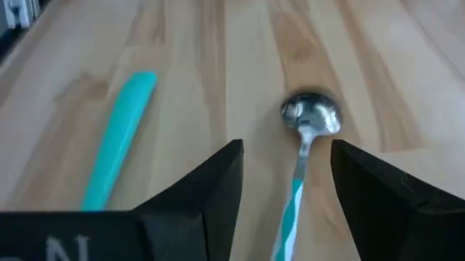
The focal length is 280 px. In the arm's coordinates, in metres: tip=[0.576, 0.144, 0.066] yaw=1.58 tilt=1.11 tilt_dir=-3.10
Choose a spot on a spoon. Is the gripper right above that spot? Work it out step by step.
Spoon: at (311, 113)
Spot straight below the gripper: (291, 205)
Error right in the image ~ 0.014 m
Error up in the image ~ 0.051 m
Image right, in the arm's axes = (cos(yaw), sin(yaw)) = (cos(1.58), sin(1.58)) = (-0.009, 1.000)
Image up, in the arm's axes = (-sin(yaw), cos(yaw)) = (-1.000, -0.009)
Move = error right * image right + error up * image up = 0.014 * (-0.009, 1.000) + 0.051 * (-1.000, -0.009) = (-0.051, 0.014) m
New position = tip + move = (0.576, 0.144) + (-0.051, 0.014) = (0.525, 0.158) m
Length of the move = sqrt((-0.051)**2 + 0.014**2) = 0.053 m
Lined up (within 0.02 m)? 0.053 >= 0.02, so no
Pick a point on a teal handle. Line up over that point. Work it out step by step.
Teal handle: at (136, 92)
Spot straight below the gripper: (291, 205)
Error right in the image ~ -0.101 m
Error up in the image ~ 0.073 m
Image right, in the arm's axes = (cos(yaw), sin(yaw)) = (cos(1.58), sin(1.58)) = (-0.009, 1.000)
Image up, in the arm's axes = (-sin(yaw), cos(yaw)) = (-1.000, -0.009)
Move = error right * image right + error up * image up = -0.101 * (-0.009, 1.000) + 0.073 * (-1.000, -0.009) = (-0.072, -0.102) m
New position = tip + move = (0.576, 0.144) + (-0.072, -0.102) = (0.504, 0.042) m
Length of the move = sqrt((-0.072)**2 + (-0.102)**2) = 0.125 m
Lined up before the move (within 0.02 m)? 0.125 >= 0.02, so no
